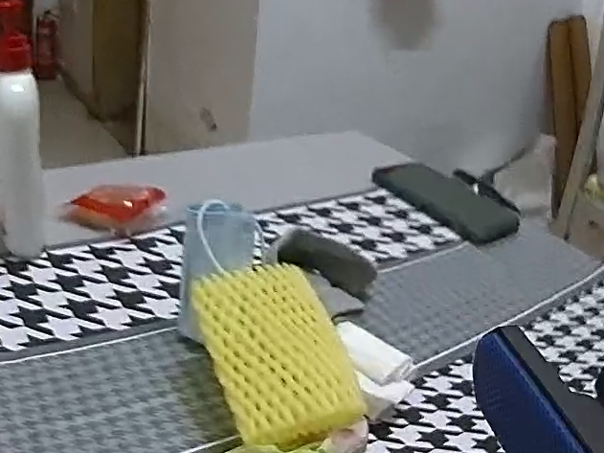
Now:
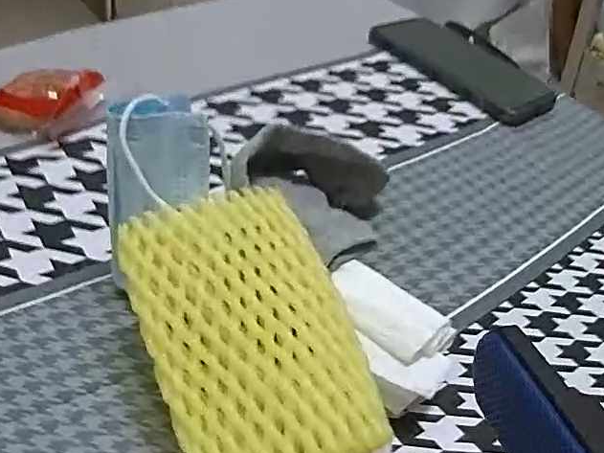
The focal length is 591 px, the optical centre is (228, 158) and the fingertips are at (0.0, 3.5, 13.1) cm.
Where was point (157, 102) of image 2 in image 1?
[221, 206]
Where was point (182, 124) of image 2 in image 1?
[238, 221]
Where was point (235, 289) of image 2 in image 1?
[268, 320]
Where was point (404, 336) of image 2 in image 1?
[379, 365]
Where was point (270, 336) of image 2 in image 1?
[290, 346]
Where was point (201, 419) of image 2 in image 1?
[245, 392]
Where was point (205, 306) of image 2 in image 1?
[249, 329]
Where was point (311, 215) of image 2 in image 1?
[320, 288]
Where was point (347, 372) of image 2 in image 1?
[340, 368]
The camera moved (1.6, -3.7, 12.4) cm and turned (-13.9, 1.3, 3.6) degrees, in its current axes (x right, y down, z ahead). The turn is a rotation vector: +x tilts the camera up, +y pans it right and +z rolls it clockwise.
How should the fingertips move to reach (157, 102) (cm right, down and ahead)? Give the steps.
Match in image 1: (221, 206)
Lens distortion: small
Corrected for the turn = (221, 206) rotated by (13.9, -1.3, -3.6) degrees = (206, 63)
Parallax in x = 206 - 157 = 49 px
Pixels from centre = 206 - 228 = -22 px
Depth = (focal length * move right - pixels from centre * move ahead) / parallax = (591 * 1.6 - (-22) * 12.4) / 49 = (945.6 - (-272.8)) / 49 = 1218.4 / 49 = 24.9 cm
Right of the camera = (x - centre x) * depth / focal length = (157 - 228) * 24.9 / 591 = -3.0 cm
Down from the camera = (y - centre y) * depth / focal length = (102 - 158) * 24.9 / 591 = -2.4 cm
Offset = (right, down, depth) - fingertips = (-3.0, -2.4, 24.9) - (0.0, 3.5, 13.1) = (-3.0, -5.9, 11.8) cm
Between the fingers? no
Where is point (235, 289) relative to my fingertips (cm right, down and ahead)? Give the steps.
Match in image 1: (268, 320)
Lens distortion: small
Corrected for the turn = (268, 320) rotated by (13.9, -1.3, -3.6) degrees = (259, 170)
Parallax in y = 170 - 289 = -119 px
Pixels from centre = 170 - 158 = 12 px
Depth = (focal length * move down - pixels from centre * move ahead) / parallax = (591 * (-3.7) - 12 * 12.4) / (-119) = (-2186.7 - 148.8) / (-119) = -2335.5 / (-119) = 19.6 cm
Right of the camera = (x - centre x) * depth / focal length = (235 - 228) * 19.6 / 591 = 0.2 cm
Down from the camera = (y - centre y) * depth / focal length = (289 - 158) * 19.6 / 591 = 4.3 cm
Offset = (right, down, depth) - fingertips = (0.2, 4.3, 19.6) - (0.0, 3.5, 13.1) = (0.2, 0.8, 6.5) cm
Between the fingers? no
